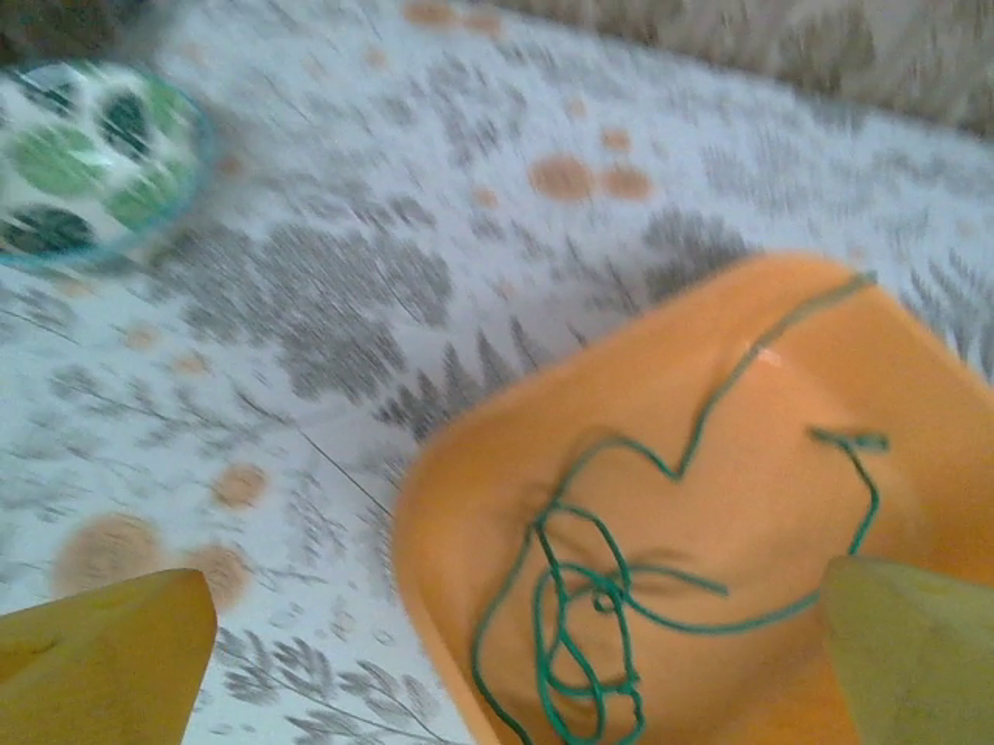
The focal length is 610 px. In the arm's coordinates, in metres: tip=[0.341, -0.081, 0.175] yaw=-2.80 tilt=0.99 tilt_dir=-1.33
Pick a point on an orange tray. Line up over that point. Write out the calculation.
Orange tray: at (451, 528)
Where the gripper would land: (463, 654)
Error right in the image ≈ -0.002 m
Error up in the image ≈ 0.054 m
Image right, in the arm's axes = (cos(yaw), sin(yaw)) = (cos(-2.80), sin(-2.80)) = (-0.942, -0.335)
Image up, in the arm's axes = (-sin(yaw), cos(yaw)) = (0.335, -0.942)
Move = error right * image right + error up * image up = -0.002 * (-0.942, -0.335) + 0.054 * (0.335, -0.942) = (0.020, -0.050) m
New position = tip + move = (0.341, -0.081) + (0.020, -0.050) = (0.361, -0.131) m
Length of the move = sqrt(0.020^2 + (-0.050)^2) = 0.054 m
Lined up to begin with (within 0.02 m)? 0.054 >= 0.02, so no
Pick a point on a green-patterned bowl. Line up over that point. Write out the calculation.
Green-patterned bowl: at (78, 163)
Where the gripper would land: (463, 654)
Error right in the image ≈ -0.201 m
Error up in the image ≈ 0.232 m
Image right, in the arm's axes = (cos(yaw), sin(yaw)) = (cos(-2.80), sin(-2.80)) = (-0.942, -0.335)
Image up, in the arm's axes = (-sin(yaw), cos(yaw)) = (0.335, -0.942)
Move = error right * image right + error up * image up = -0.201 * (-0.942, -0.335) + 0.232 * (0.335, -0.942) = (0.267, -0.151) m
New position = tip + move = (0.341, -0.081) + (0.267, -0.151) = (0.608, -0.232) m
Length of the move = sqrt(0.267^2 + (-0.151)^2) = 0.307 m
Lined up to begin with (within 0.02 m)? 0.307 >= 0.02, so no
